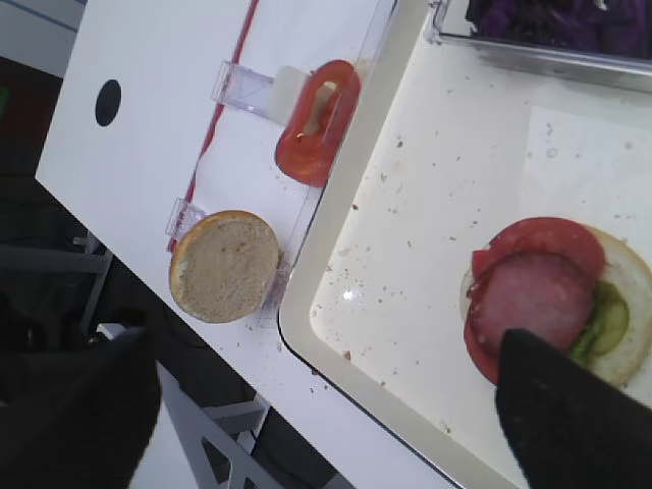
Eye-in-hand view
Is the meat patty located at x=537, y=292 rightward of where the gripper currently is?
Yes.
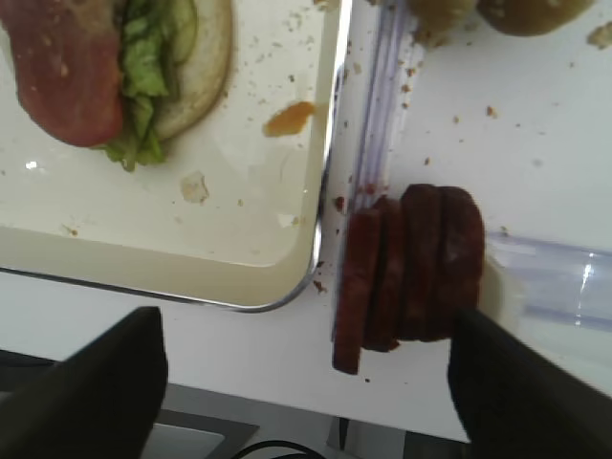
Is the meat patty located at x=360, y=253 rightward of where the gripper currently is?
Yes.
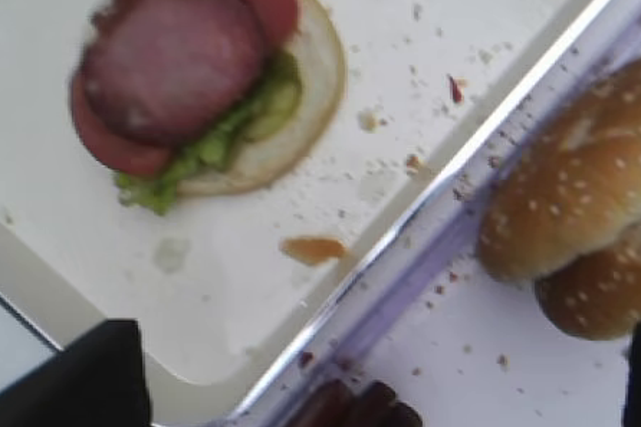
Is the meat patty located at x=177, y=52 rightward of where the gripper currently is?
No.
